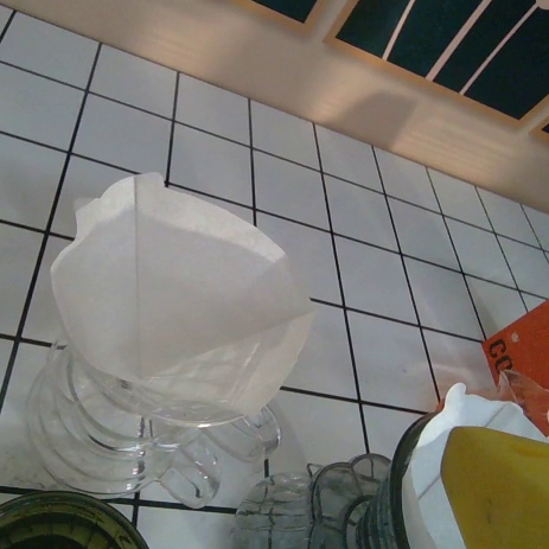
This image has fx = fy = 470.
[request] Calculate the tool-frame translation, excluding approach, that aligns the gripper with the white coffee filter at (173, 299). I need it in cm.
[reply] 1.8 centimetres left, 4.0 centimetres down
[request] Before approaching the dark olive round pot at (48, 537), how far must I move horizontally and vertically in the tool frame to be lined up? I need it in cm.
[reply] 7.9 centimetres left, 14.3 centimetres down
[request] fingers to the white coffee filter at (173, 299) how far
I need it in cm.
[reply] around 14.0 centimetres
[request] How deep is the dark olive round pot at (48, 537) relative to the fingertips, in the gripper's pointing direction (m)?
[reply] around 0.078 metres
